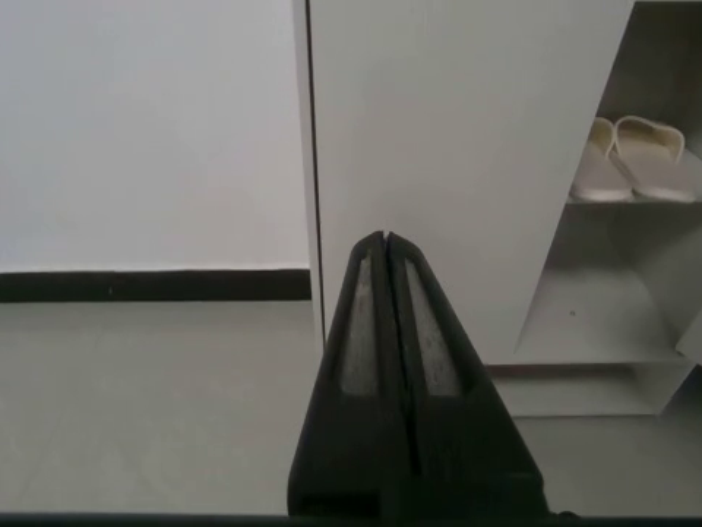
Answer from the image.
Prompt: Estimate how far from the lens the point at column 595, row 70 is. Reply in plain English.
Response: The point at column 595, row 70 has a depth from the camera of 41.6 cm.

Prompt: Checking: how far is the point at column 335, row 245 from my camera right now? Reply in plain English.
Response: The picture puts the point at column 335, row 245 at a depth of 51.5 cm.

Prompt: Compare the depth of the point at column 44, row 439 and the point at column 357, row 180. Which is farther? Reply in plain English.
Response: Ranking the point at column 44, row 439 and the point at column 357, row 180 by depth, the farther comes out as the point at column 44, row 439.

